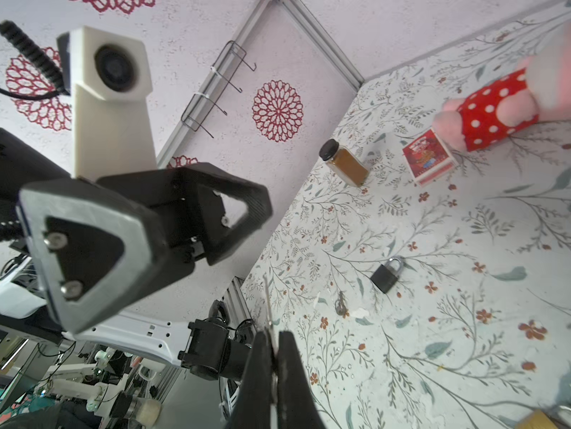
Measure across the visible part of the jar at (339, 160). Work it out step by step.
Real span ~ 11.5 cm
Edge pixels: (323, 144), (363, 183)
Apparent span = sqrt((363 - 323)**2 + (183 - 144)**2) = 56 px
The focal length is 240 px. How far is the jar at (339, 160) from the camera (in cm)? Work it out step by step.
Depth = focal length * real span / apparent span = 240 * 11.5 / 56 = 49.3 cm
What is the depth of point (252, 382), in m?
0.067
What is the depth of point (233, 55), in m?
0.650
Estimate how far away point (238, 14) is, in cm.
65.8
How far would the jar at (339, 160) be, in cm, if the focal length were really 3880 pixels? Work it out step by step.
Depth = focal length * real span / apparent span = 3880 * 11.5 / 56 = 796.8 cm
